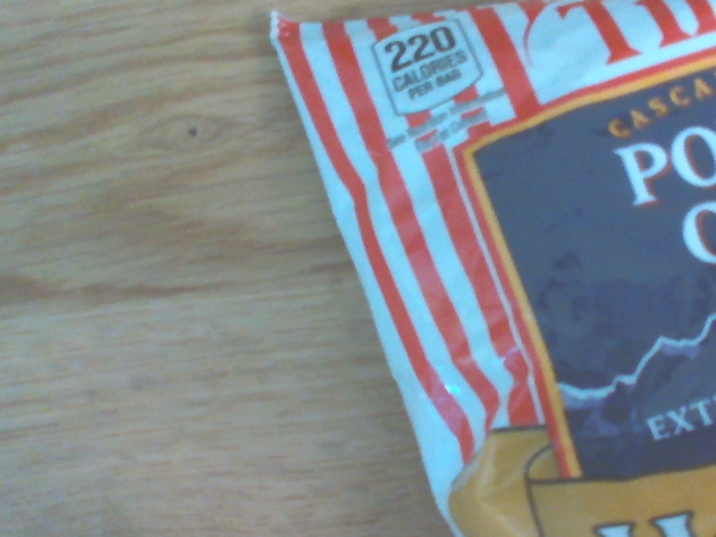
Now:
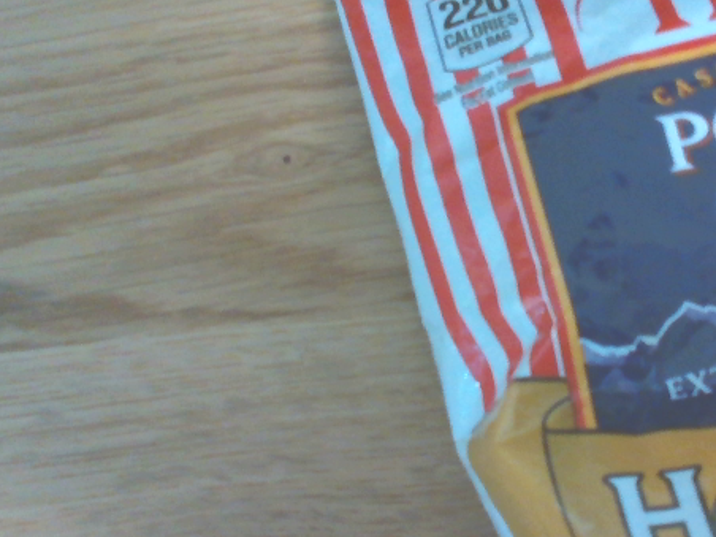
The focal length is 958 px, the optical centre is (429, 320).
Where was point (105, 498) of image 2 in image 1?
[7, 478]
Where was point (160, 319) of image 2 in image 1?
[63, 296]
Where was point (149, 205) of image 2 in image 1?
[51, 181]
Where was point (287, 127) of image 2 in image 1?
[193, 101]
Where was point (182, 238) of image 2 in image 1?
[85, 214]
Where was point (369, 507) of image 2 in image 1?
[279, 484]
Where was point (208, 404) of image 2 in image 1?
[112, 382]
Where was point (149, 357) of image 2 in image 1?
[52, 335]
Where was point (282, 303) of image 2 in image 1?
[189, 279]
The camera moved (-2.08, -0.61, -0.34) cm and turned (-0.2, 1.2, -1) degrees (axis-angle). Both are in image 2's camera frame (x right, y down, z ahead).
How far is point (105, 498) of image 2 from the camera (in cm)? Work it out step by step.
Match in image 1: (7, 478)
Lens distortion: small
Without the rotation = (7, 478) rotated by (0.2, -1.2, 1) degrees = (-20, 468)
Parallax in x = -20 − 105 = -125 px
Pixels from centre = -20 − 429 = -449 px
Depth = (focal length × move right − pixels from centre × move ahead) ÷ parallax = (958 × (-2.08) − (-449) × (-0.34)) ÷ (-125) = (-1992.64 − 152.66) ÷ (-125) = -2145.3 ÷ (-125) = 17.2 cm
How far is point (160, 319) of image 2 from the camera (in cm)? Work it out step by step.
Match in image 1: (63, 296)
Lens distortion: small
Without the rotation = (63, 296) rotated by (0.2, -1.2, 1) degrees = (40, 286)
Parallax in x = 40 − 160 = -120 px
Pixels from centre = 40 − 429 = -389 px
Depth = (focal length × move right − pixels from centre × move ahead) ÷ parallax = (958 × (-2.08) − (-389) × (-0.34)) ÷ (-120) = (-1992.64 − 132.26) ÷ (-120) = -2124.9 ÷ (-120) = 17.7 cm
